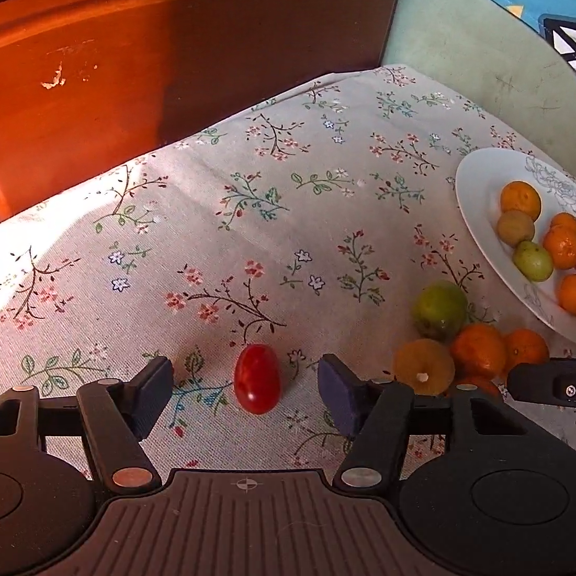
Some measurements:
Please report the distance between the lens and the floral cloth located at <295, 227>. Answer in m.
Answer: Depth: 0.232 m.
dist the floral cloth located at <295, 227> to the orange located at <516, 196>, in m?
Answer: Somewhere around 0.169 m.
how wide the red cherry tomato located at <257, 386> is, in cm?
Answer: 1.9 cm, roughly.
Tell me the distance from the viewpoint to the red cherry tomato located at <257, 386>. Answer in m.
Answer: Roughly 0.154 m from the viewpoint.
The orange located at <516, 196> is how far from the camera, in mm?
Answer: 232 mm from the camera.
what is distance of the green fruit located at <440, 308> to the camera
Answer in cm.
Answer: The green fruit located at <440, 308> sits about 17.8 cm away.
